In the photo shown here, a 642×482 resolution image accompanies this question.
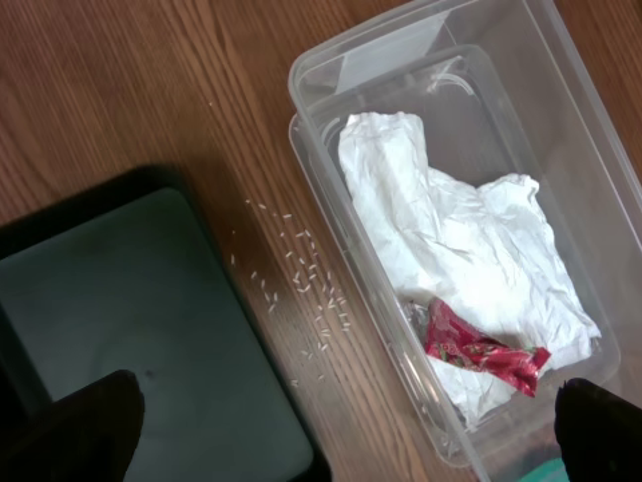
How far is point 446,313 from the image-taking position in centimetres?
33.4

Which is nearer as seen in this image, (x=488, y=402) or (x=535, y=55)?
(x=535, y=55)

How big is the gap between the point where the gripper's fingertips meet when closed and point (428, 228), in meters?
0.251

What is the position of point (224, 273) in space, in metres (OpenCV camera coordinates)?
(-0.075, 0.026, 0.348)

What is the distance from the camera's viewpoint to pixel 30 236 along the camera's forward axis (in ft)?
1.090

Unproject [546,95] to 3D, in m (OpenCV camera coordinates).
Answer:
(0.166, -0.107, 0.307)

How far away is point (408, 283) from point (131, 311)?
0.706ft

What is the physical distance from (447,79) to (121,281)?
313mm

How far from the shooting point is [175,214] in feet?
1.136

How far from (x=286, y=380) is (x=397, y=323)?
117 millimetres

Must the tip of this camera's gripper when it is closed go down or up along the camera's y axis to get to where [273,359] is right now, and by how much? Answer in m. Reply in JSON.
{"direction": "down", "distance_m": 0.060}

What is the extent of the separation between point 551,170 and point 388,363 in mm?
212

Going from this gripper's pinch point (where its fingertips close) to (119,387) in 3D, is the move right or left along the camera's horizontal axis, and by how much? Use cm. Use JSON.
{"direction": "left", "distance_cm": 4.6}

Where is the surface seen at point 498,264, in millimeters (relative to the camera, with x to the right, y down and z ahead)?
(143, 19, 340)

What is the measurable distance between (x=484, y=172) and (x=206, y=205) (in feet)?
0.775

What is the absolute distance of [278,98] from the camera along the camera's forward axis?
361mm

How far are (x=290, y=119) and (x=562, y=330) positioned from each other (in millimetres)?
285

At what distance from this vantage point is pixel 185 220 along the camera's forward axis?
1.137ft

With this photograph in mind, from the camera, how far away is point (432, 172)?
350 mm

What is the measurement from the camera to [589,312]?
36.5 centimetres

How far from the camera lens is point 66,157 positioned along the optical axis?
0.344 m

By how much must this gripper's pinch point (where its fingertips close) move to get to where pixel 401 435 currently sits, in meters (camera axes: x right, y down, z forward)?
(0.062, 0.129, 0.263)

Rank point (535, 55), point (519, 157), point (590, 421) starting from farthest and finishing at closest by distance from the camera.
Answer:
point (519, 157), point (535, 55), point (590, 421)

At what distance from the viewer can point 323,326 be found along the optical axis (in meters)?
0.356

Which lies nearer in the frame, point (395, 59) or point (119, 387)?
point (119, 387)

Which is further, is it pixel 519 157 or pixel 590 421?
pixel 519 157

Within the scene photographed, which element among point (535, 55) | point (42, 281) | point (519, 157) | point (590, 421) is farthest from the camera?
point (519, 157)
